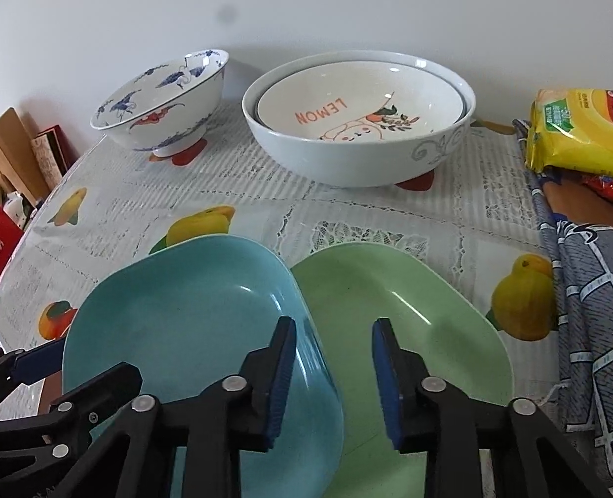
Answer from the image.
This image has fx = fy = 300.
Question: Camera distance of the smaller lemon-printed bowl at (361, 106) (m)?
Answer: 0.29m.

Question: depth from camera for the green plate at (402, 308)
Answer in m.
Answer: 0.17m.

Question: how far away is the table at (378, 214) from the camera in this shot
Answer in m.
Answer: 0.21m.

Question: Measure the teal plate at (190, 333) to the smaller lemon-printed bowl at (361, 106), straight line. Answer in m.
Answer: 0.27m.

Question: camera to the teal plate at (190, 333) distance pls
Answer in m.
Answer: 0.15m.

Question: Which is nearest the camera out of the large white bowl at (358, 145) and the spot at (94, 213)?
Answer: The large white bowl at (358, 145).

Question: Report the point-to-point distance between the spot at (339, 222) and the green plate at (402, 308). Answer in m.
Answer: 0.08m.

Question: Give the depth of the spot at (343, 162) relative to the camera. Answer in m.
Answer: 0.19m.

